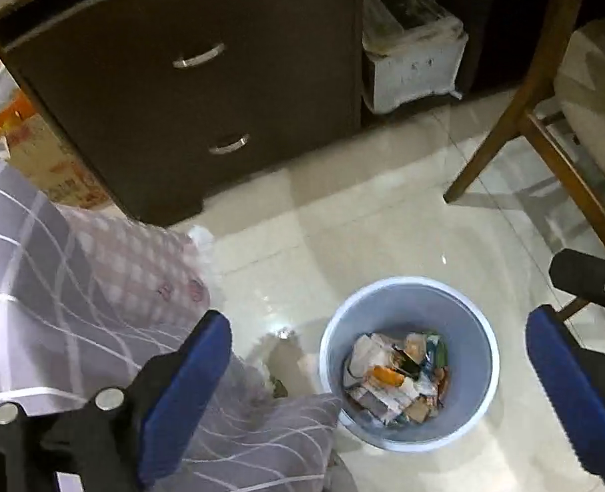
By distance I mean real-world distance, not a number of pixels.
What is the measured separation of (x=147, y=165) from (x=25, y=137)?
0.997ft

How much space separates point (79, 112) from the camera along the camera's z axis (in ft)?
1.918

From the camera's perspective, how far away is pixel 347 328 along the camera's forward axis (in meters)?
0.607

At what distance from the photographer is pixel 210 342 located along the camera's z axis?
0.109 m

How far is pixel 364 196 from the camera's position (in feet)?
2.998

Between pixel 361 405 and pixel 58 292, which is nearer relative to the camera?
pixel 58 292

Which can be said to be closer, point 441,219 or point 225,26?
point 225,26

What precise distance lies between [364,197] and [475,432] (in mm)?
559

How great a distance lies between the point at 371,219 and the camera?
88.8 cm

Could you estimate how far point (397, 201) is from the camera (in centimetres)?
89.9

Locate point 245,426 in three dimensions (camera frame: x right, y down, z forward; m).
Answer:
(-0.047, 0.134, 0.284)

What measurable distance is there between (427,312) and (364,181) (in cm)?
39.6

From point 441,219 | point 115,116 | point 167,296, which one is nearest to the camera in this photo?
point 167,296

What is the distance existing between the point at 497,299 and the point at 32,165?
3.496 ft

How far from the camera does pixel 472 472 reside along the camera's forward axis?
65.7cm

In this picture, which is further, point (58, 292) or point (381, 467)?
point (381, 467)

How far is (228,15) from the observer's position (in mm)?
531

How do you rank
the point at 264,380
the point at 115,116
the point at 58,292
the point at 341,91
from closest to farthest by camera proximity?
the point at 58,292
the point at 264,380
the point at 115,116
the point at 341,91

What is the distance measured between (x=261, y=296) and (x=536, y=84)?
65.5 cm

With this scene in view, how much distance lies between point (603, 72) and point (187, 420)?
711 millimetres

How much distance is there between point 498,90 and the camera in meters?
0.980

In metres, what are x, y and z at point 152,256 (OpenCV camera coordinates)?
(-0.135, 0.012, 0.353)

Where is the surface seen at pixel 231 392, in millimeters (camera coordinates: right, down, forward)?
(-63, 124, 329)
